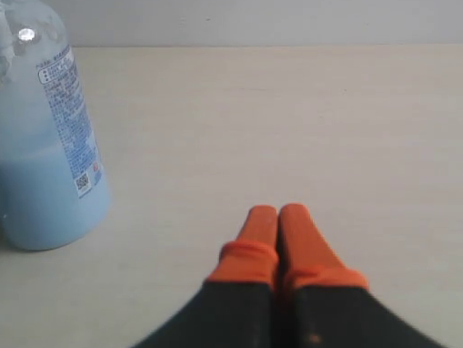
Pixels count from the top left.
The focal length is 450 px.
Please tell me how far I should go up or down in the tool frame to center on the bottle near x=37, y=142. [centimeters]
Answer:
5.4 down
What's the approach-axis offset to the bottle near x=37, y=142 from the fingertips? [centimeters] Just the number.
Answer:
18.8
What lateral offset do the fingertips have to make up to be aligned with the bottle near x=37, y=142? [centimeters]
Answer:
16.2 to the left
